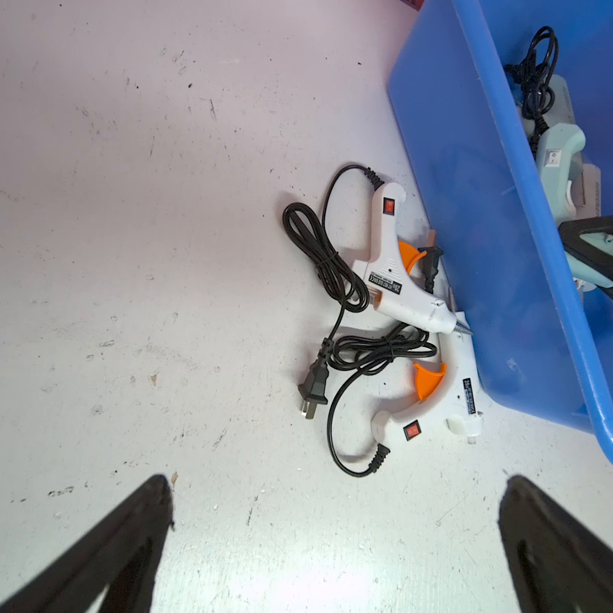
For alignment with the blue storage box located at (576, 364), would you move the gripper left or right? Right.
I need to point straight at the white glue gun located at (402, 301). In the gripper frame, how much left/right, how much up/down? 5.6 cm right, then 4.1 cm down.
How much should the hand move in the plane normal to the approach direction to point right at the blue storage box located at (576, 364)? 15.7 cm right, then 4.7 cm down.
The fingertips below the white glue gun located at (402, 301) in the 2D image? Yes.
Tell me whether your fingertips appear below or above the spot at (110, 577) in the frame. Above.
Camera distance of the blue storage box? 22.2 cm.
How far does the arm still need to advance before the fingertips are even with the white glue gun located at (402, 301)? 19.2 cm.
